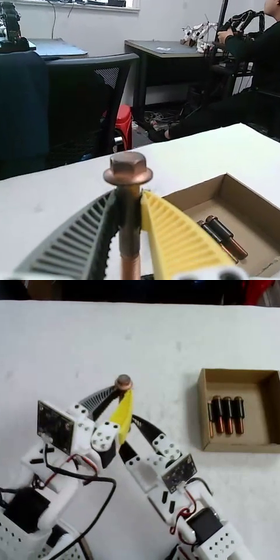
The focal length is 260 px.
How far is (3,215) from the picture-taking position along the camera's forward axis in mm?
484

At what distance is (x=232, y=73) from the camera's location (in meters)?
1.837

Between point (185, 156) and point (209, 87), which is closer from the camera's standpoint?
point (185, 156)

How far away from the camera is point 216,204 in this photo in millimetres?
542

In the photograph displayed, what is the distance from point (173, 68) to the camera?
8.508 ft

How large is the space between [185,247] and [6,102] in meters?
0.621

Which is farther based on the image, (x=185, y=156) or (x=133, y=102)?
(x=133, y=102)

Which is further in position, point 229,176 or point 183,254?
point 229,176

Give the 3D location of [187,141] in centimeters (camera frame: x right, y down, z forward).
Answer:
(14.3, 0.6, 79.1)

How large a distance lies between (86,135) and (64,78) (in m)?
0.257

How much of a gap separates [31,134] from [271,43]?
1.367 m

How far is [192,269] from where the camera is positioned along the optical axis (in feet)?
0.242

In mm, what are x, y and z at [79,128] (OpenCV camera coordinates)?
(-201, -38, 880)

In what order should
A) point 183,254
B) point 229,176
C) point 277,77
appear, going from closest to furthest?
point 183,254, point 229,176, point 277,77

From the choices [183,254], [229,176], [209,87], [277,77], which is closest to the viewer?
[183,254]

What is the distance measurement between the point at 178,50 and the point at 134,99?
62.7 cm

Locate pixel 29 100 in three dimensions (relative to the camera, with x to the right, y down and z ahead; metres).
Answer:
(-0.260, -0.092, 0.625)

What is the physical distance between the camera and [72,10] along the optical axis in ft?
7.122

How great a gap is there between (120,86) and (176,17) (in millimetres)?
2093

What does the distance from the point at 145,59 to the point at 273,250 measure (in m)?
2.133

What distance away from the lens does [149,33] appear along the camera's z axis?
2.579m

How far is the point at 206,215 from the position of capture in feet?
1.708

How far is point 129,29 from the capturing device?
8.108 feet
